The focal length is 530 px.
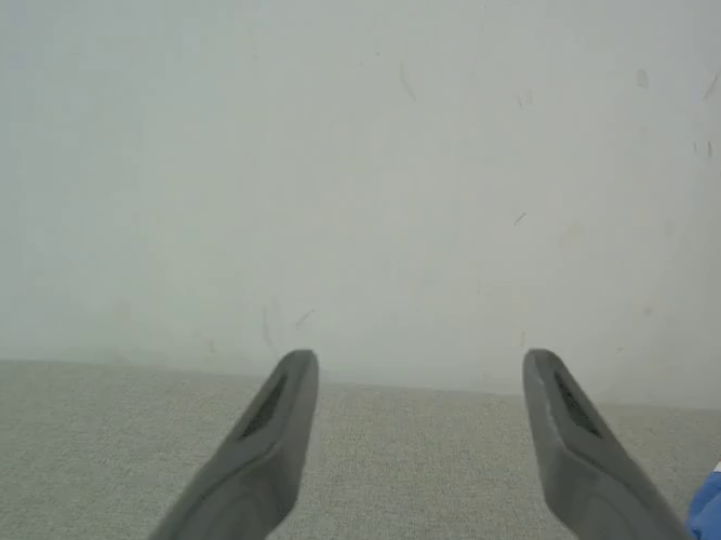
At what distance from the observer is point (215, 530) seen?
0.068 metres

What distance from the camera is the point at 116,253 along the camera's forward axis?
546 millimetres

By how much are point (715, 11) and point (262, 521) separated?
52.1 centimetres

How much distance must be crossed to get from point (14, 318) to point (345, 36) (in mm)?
431

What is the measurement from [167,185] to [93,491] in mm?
291

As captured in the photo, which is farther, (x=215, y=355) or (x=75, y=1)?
(x=215, y=355)

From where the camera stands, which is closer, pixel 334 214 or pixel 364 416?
pixel 364 416

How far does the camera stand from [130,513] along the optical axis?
28.6 cm

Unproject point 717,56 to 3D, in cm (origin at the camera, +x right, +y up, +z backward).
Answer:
(30.5, 18.5, -42.4)

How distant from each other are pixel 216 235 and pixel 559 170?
0.325 metres

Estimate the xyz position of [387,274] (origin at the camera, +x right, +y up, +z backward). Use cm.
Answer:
(2.7, -0.6, -52.9)

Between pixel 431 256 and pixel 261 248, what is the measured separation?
163 millimetres

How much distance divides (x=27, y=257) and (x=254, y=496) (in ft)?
1.855

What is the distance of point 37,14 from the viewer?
0.471m

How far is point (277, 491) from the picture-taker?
83 mm

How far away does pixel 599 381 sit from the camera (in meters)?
0.551

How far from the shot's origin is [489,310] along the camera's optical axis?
53.2 centimetres

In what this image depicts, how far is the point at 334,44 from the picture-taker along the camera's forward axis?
1.500 feet

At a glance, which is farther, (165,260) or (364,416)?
(165,260)

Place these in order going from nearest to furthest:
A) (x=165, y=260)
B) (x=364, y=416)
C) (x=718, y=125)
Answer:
(x=364, y=416) < (x=718, y=125) < (x=165, y=260)

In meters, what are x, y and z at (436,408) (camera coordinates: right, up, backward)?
(0.057, -0.108, -0.404)

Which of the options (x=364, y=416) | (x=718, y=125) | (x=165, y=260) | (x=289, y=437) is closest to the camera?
(x=289, y=437)

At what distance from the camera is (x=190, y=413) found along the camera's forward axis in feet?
1.255
